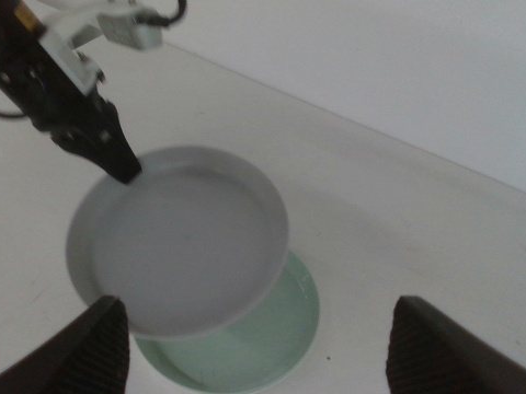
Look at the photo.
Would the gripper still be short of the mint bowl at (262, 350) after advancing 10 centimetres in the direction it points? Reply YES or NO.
YES
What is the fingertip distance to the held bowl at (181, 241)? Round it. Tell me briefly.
The separation between the fingertips and the held bowl at (181, 241) measures 33 centimetres.
